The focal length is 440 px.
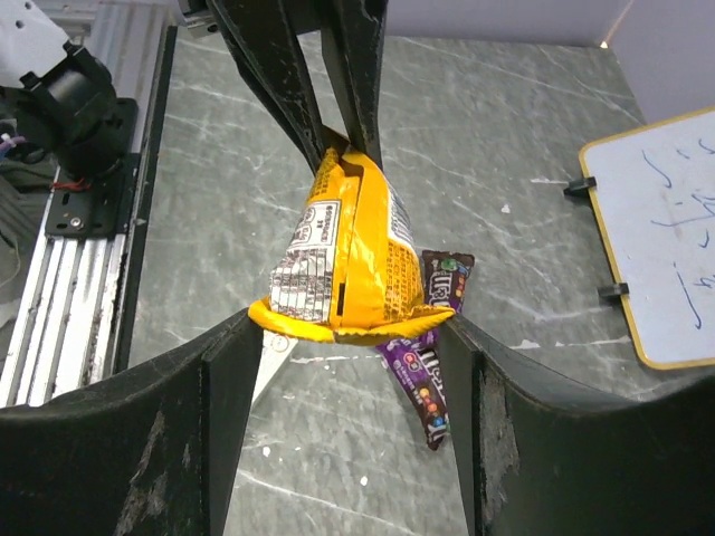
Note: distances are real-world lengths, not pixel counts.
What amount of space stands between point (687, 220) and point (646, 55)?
0.343 meters

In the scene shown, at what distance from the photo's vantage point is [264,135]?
570 millimetres

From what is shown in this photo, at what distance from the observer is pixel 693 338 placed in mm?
457

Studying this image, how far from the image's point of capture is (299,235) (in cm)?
14.2

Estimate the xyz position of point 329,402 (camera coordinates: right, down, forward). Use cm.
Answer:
(-3.6, 13.6, 43.4)

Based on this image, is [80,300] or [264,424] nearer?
[264,424]

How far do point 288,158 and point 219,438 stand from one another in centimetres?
48.9

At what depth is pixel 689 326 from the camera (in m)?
0.462

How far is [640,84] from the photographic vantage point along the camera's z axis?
27.25 inches

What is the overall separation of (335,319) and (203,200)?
1.435 feet

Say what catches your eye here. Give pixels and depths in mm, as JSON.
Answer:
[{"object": "purple packet", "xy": [420, 374], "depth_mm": 432}, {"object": "brown packet", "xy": [448, 279], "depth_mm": 475}]

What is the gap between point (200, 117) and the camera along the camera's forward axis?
0.570 meters

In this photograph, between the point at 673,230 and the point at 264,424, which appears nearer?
the point at 264,424

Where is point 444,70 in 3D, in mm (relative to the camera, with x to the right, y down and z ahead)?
(119, -295, 665)

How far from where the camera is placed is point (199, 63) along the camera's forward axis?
613mm

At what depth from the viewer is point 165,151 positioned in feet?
1.776

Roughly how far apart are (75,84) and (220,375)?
1.377 ft

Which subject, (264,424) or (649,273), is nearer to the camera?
(264,424)
